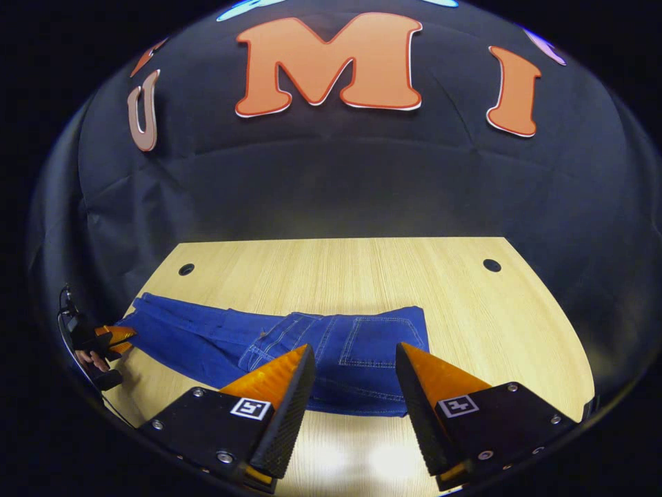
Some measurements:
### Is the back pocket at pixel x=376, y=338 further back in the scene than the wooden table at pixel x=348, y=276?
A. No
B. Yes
A

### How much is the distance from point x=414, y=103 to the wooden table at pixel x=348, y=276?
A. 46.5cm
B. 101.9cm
A

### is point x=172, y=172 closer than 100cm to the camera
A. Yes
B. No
A

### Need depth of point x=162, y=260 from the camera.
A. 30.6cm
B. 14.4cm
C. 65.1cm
C

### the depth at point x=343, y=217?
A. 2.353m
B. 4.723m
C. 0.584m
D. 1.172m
C

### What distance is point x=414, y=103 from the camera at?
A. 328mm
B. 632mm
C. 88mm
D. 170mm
A

